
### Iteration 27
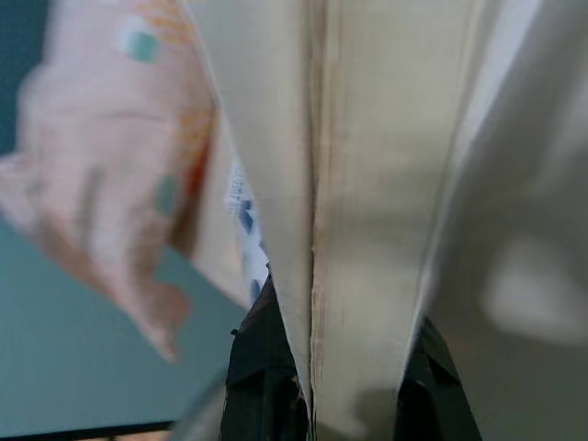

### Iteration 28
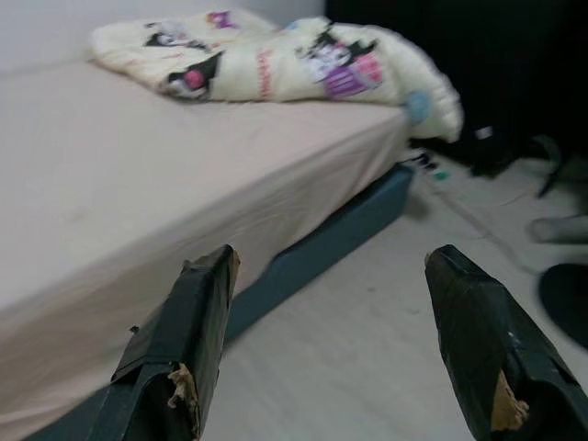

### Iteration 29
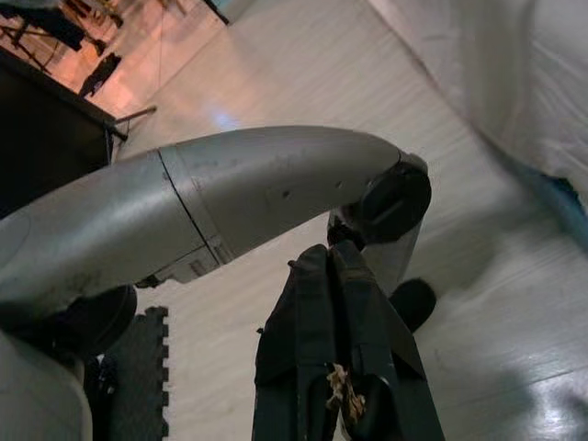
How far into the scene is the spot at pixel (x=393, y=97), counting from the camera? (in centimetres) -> 81.9 centimeters.
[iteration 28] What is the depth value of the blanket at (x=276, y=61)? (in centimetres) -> 91.0 centimeters.
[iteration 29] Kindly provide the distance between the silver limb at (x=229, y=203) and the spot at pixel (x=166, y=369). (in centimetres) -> 81.8 centimeters.
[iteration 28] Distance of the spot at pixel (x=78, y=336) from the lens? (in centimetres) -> 59.4 centimeters.
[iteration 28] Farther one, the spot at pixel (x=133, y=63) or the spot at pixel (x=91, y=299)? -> The spot at pixel (x=133, y=63).
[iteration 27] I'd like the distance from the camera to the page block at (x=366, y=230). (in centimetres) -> 6.0 centimeters.
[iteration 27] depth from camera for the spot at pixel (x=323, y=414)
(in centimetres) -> 6.6 centimeters.
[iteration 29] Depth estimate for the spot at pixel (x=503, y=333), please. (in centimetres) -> 52.8 centimeters.
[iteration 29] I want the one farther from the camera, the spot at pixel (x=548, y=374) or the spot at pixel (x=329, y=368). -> The spot at pixel (x=548, y=374).
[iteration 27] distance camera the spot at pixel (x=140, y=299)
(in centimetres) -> 33.2 centimeters.
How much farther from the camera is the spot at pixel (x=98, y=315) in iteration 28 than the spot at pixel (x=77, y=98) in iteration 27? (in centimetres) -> 30.1 centimeters.
